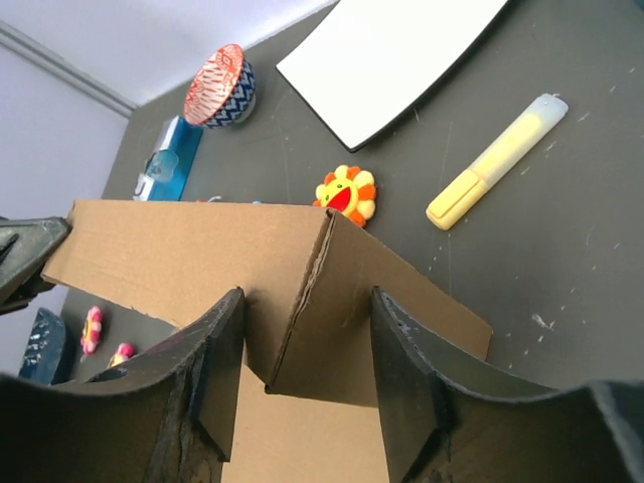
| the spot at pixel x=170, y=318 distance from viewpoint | 17.1cm. |
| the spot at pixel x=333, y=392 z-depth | 14.3cm. |
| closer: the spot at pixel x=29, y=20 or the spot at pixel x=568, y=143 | The spot at pixel x=568, y=143. |
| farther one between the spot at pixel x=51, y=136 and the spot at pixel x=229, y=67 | The spot at pixel x=51, y=136. |
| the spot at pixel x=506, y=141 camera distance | 27.9cm. |
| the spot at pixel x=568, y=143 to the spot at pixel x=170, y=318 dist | 27.0cm. |
